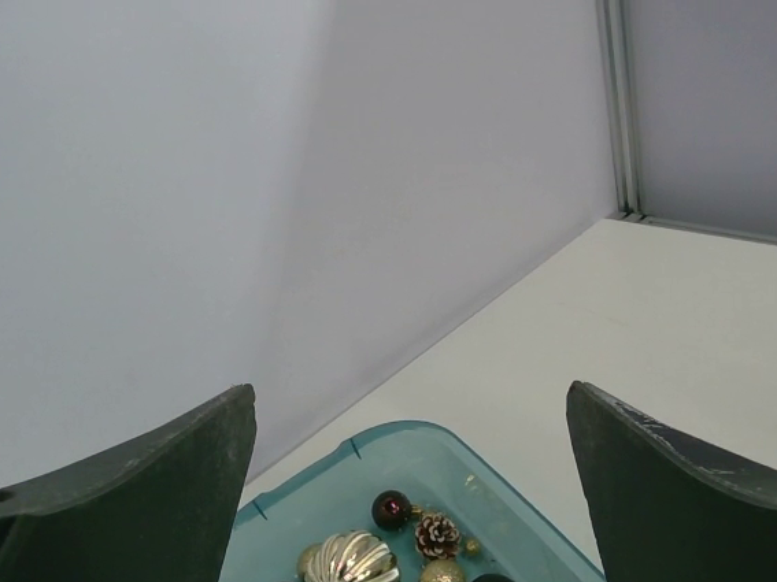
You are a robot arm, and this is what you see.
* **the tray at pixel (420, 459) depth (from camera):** 49.2 centimetres
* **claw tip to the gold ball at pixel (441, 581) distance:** 31.6 centimetres
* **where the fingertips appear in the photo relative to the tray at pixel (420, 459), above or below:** above
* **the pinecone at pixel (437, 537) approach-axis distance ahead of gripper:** 7.0 centimetres
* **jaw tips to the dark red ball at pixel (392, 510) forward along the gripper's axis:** 10.3 centimetres
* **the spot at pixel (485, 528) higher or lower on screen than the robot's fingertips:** lower
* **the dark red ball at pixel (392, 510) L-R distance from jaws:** left by 2.0 centimetres
